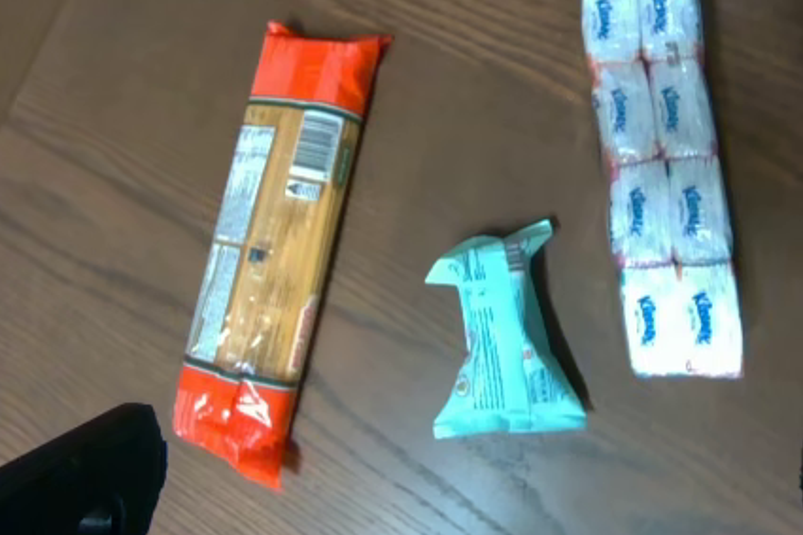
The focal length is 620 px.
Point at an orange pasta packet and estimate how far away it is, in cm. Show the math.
Location: (299, 135)
Opposite edges: (222, 456), (325, 39)
Size in pixels = √((325 - 222)² + (456 - 39)²) = 430 px
Physical size ≈ 27.7 cm
Distance from the camera = focal length × physical size / size in pixels = 620 × 27.7 / 430 = 39.9 cm
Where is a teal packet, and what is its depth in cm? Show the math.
Location: (512, 396)
Opposite edges: (493, 237), (510, 431)
Size in pixels = √((510 - 493)² + (431 - 237)²) = 195 px
Physical size ≈ 11.1 cm
Distance from the camera = focal length × physical size / size in pixels = 620 × 11.1 / 195 = 35.3 cm
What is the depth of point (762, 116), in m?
0.365
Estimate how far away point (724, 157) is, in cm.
36.6
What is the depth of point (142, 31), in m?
0.496
